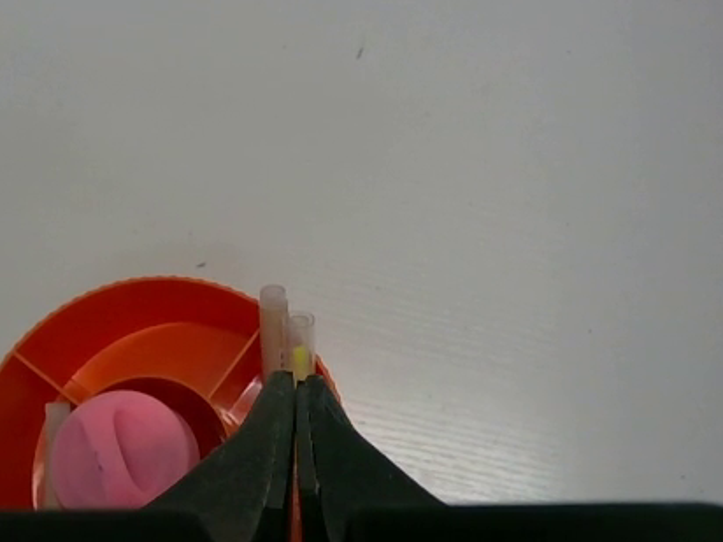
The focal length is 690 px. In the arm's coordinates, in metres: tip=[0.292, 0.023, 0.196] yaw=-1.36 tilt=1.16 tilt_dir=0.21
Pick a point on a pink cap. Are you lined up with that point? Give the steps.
Pink cap: at (125, 444)
Going straight down, the gripper lands at: (298, 454)
Gap right in the picture ~ -0.050 m
Gap up in the picture ~ -0.008 m
Picture right, in the arm's axes = (cos(yaw), sin(yaw)) = (cos(-1.36), sin(-1.36)) = (0.209, -0.978)
Picture up, in the arm's axes = (-sin(yaw), cos(yaw)) = (0.978, 0.209)
Move = gap right * picture right + gap up * picture up = -0.050 * (0.209, -0.978) + (-0.008) * (0.978, 0.209) = (-0.018, 0.047) m
Goal = tip + move = (0.292, 0.023) + (-0.018, 0.047) = (0.274, 0.070) m
Length of the move = sqrt((-0.018)**2 + 0.047**2) = 0.050 m
Lined up (within 0.02 m)? 0.050 >= 0.02, so no
